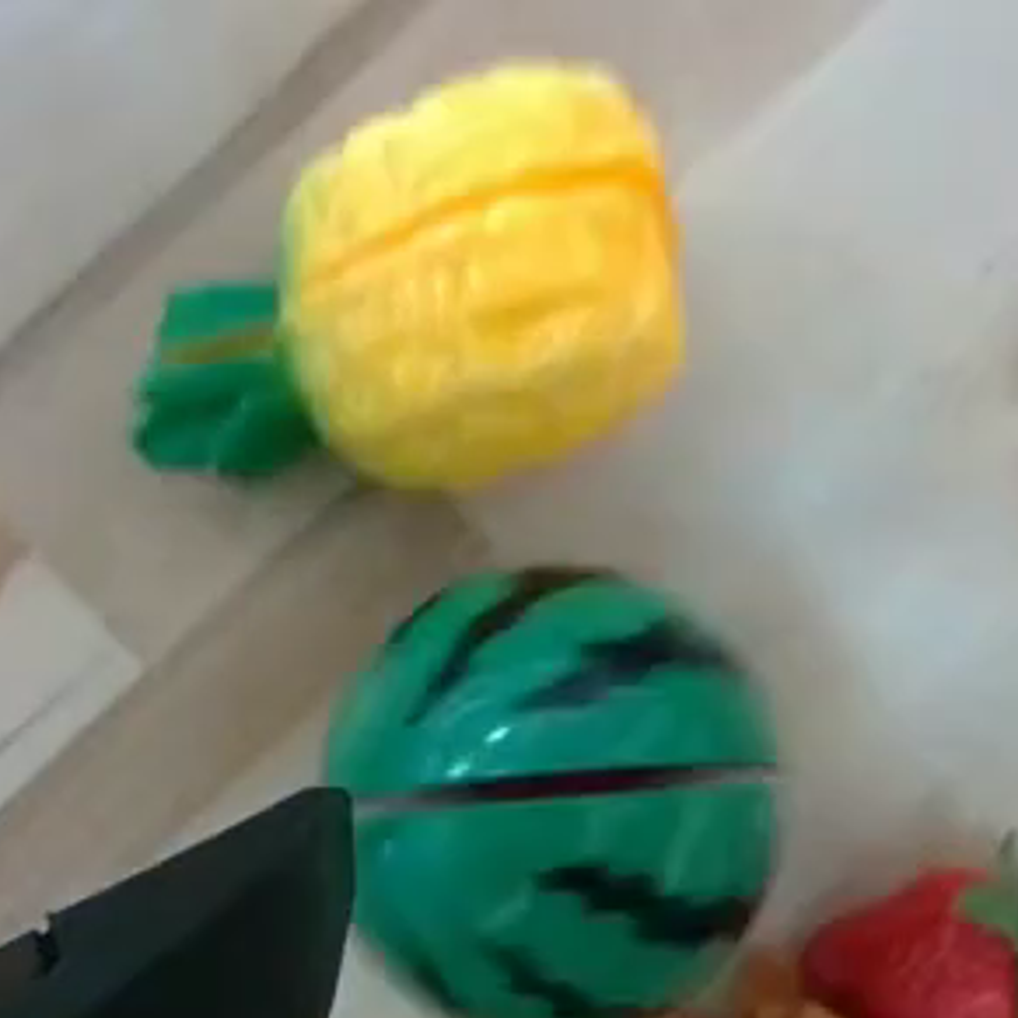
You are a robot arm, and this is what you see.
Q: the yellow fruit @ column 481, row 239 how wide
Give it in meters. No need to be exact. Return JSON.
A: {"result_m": 0.05}
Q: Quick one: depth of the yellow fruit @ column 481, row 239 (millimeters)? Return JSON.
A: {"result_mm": 131}
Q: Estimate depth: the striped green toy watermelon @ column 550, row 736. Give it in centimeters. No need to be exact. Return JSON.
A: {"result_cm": 13}
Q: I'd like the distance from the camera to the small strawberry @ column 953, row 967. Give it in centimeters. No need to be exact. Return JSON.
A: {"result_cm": 17}
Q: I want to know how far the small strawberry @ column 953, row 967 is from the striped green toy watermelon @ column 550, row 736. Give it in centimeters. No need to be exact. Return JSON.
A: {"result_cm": 8}
